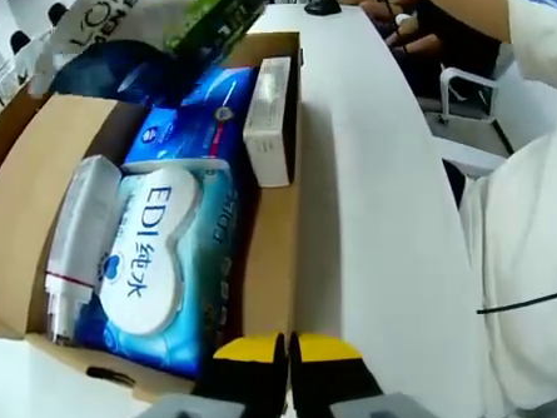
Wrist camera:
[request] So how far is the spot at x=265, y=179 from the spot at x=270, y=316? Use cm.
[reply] That's roughly 10.7 centimetres.
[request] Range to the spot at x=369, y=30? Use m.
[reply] Around 0.435 metres.
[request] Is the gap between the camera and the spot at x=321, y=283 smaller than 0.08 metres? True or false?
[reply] False.
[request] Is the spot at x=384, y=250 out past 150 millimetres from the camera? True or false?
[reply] True.
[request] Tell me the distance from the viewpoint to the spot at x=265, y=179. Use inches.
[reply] Depth: 8.4 inches.
